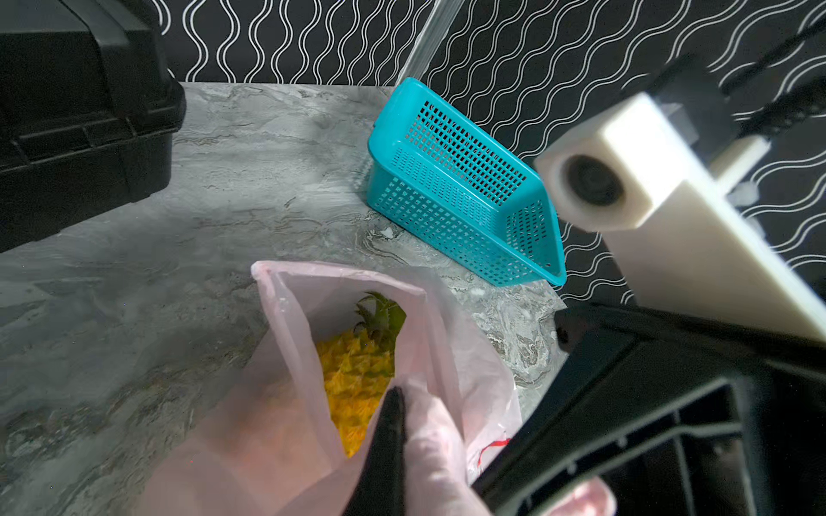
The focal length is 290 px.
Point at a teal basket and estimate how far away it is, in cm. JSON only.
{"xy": [451, 185], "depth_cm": 60.4}
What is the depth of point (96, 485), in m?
0.19
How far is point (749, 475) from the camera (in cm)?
8.6
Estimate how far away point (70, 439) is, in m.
0.20
